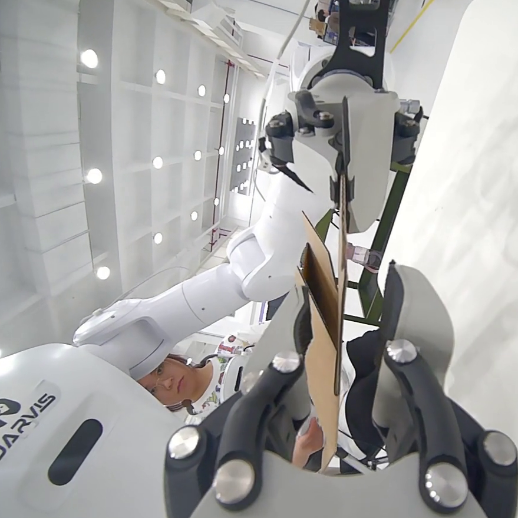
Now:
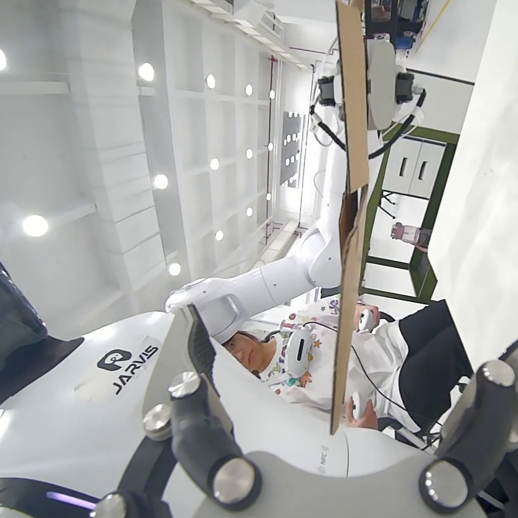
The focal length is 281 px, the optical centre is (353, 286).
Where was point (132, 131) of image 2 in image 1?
[65, 119]
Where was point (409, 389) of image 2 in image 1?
[355, 415]
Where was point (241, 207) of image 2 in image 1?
[185, 210]
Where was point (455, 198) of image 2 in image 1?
[407, 229]
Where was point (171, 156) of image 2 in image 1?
[108, 150]
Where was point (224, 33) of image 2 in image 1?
[180, 31]
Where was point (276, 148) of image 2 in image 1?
[228, 153]
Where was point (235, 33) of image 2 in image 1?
[191, 32]
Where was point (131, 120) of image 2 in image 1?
[65, 107]
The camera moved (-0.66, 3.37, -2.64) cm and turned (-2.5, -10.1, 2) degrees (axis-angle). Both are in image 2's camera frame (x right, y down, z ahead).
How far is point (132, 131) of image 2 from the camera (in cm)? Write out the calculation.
Match in image 1: (65, 119)
Lens distortion: too large to triangulate
Depth ≈ 394.6 cm
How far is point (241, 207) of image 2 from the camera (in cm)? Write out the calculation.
Match in image 1: (185, 210)
Lens distortion: small
Corrected for the turn = (185, 210) rotated by (2.5, 10.1, -2) degrees = (242, 208)
Parallax in x = 242 − 241 = 1 px, too small to triangulate
Depth ≈ 661.1 cm
